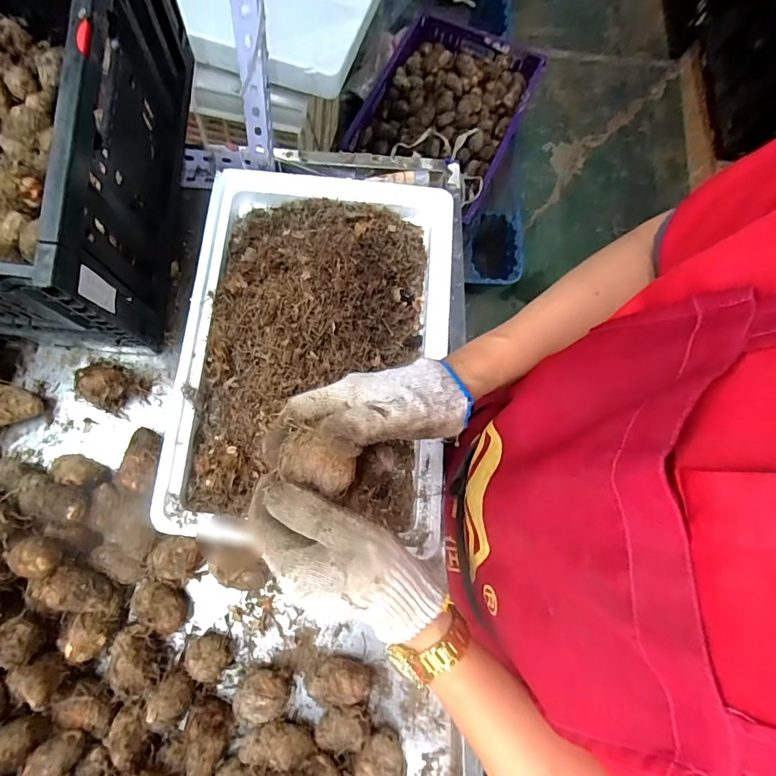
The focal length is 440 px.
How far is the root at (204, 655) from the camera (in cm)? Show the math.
Opposite edges: (209, 631), (209, 685)
True size ≈ 5.5 cm
Size in pixels = 685 - 631 = 54 px
Distance from the camera = focal length × true size / size in pixels = 440 × 5.5 / 54 = 44.8 cm
